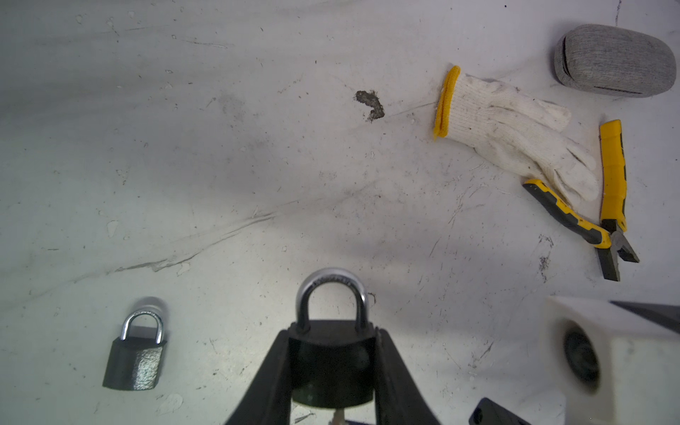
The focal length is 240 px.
Depth check: which is nearer the camera, the black padlock located at (331, 364) or point (185, 339)?
Answer: black padlock located at (331, 364)
Depth check: which is nearer the camera, point (226, 171) or point (372, 136)?
Answer: point (226, 171)
Depth check: which is nearer the camera, point (615, 239) or point (107, 355)?
Answer: point (107, 355)
Using depth, how far is point (69, 265) from point (185, 339)? (Unit: centimeters) Digits only.
Answer: 9.2
Compute the norm of the vector from point (226, 171) to the black padlock located at (331, 364). (Unit: centimeters) Digits only.
Answer: 16.0
